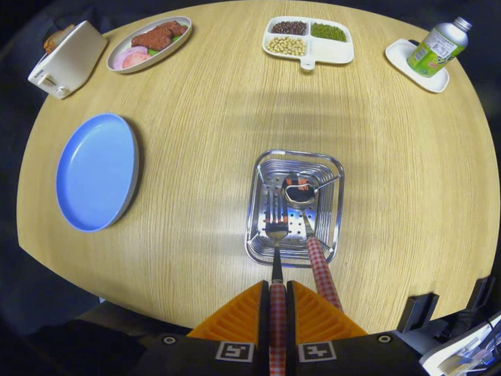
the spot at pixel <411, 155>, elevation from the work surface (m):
0.000
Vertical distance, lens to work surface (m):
0.273
